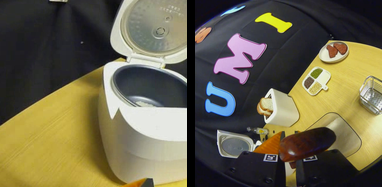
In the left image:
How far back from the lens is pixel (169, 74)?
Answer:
43.8 cm
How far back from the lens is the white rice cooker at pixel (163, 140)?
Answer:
21.7 cm
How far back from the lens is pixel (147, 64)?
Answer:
46.8 cm
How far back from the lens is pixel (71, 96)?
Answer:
57.3 cm
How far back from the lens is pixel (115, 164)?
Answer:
30.6 cm
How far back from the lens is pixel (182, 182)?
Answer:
32.5 cm
